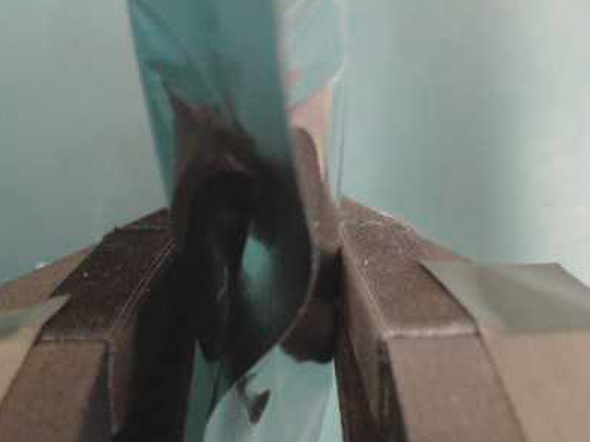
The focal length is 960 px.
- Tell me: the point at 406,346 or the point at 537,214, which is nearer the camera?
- The point at 406,346.
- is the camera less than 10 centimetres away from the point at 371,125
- Nope.
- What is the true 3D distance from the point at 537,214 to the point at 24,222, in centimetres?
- 10.0 centimetres.
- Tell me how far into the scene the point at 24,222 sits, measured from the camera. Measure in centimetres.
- 18.0 centimetres.
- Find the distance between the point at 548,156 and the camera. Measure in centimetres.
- 19.8 centimetres.
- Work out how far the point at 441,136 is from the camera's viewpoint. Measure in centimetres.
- 19.8 centimetres.
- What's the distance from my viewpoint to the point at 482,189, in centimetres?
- 19.3 centimetres.
